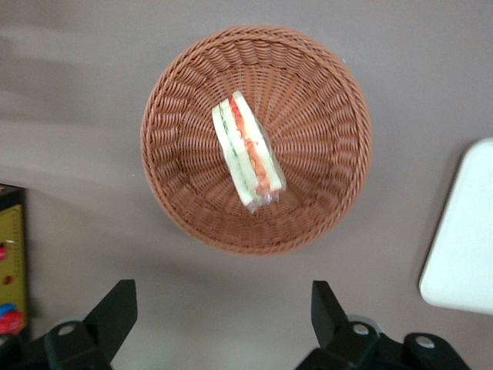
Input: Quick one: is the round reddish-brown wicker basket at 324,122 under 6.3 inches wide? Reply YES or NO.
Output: NO
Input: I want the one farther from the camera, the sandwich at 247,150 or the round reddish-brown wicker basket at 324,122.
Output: round reddish-brown wicker basket
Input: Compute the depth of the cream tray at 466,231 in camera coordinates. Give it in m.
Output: 0.452
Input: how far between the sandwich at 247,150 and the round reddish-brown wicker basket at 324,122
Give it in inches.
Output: 5.2
